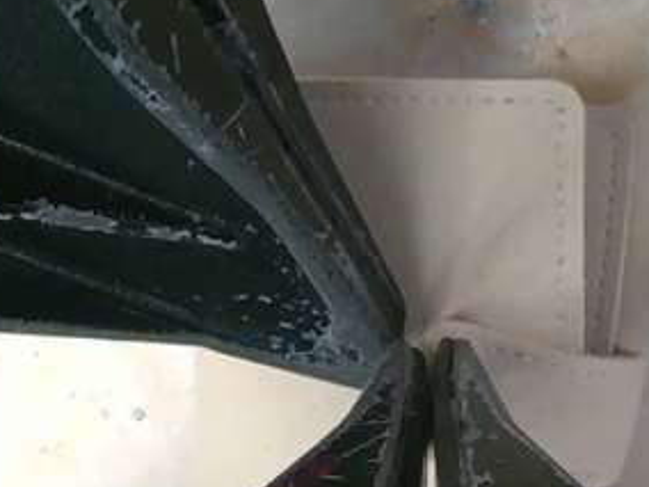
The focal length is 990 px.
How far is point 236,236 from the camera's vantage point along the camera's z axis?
0.434 ft

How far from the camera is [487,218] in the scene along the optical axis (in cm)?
14.7

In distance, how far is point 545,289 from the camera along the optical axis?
5.76 inches

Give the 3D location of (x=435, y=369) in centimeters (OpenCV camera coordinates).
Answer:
(1.5, 1.7, 13.4)

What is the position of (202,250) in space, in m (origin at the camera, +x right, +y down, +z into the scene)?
(-0.016, 0.001, 0.135)

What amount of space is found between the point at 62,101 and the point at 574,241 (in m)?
0.07

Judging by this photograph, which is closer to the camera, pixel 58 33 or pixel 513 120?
pixel 58 33

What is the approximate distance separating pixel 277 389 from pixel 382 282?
0.06 meters

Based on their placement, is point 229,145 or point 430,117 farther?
point 430,117

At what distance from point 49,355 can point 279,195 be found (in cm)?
11.7

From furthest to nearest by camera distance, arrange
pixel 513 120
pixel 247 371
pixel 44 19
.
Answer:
pixel 247 371 → pixel 513 120 → pixel 44 19

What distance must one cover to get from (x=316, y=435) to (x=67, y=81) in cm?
10.4

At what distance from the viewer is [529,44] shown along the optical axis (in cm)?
16.7

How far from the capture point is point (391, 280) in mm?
152

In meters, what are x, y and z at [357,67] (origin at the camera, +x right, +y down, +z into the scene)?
(0.006, -0.032, 0.181)

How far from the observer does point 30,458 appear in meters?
0.23

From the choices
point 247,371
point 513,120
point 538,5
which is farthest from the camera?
point 247,371

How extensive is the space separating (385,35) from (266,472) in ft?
0.30

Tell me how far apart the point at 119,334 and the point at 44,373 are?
8.7 centimetres

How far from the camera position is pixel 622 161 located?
0.16 metres

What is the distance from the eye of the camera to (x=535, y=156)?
0.467 feet

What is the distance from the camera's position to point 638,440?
6.83 inches

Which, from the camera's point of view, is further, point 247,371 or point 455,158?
point 247,371
